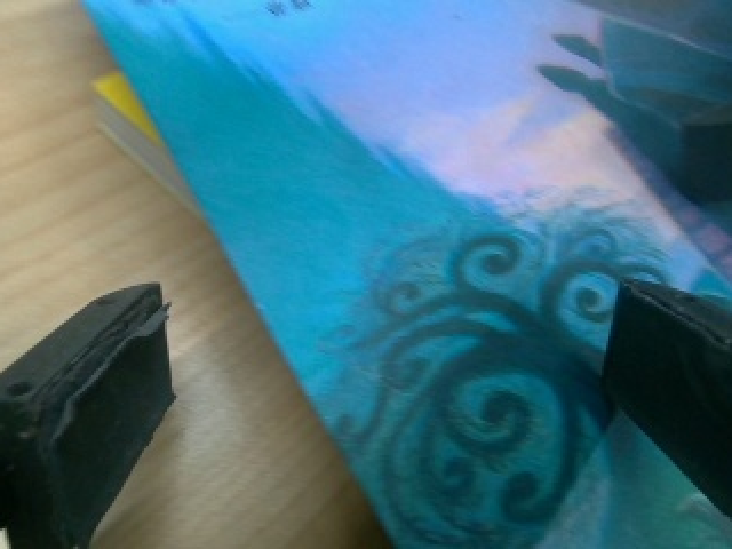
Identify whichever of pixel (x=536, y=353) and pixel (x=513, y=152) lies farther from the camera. Pixel (x=513, y=152)
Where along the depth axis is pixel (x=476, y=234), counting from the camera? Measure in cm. 11 cm
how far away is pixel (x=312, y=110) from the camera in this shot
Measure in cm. 11 cm
